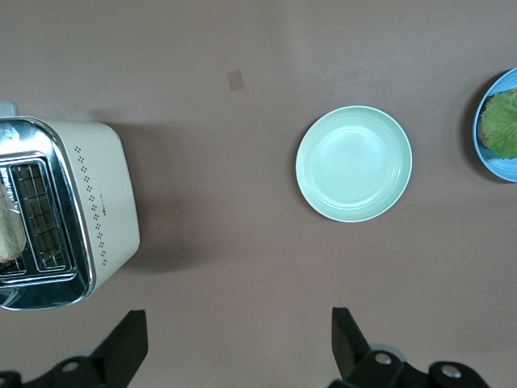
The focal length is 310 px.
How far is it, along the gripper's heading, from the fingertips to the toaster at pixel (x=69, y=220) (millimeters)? ~229 millimeters
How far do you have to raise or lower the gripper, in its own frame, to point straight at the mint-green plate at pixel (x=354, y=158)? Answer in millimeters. up 97 millimeters
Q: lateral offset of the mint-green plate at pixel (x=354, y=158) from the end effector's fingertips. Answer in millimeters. right 172 millimeters
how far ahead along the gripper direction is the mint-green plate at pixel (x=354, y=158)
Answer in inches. ~15.5 inches
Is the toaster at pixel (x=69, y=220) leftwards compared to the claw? yes
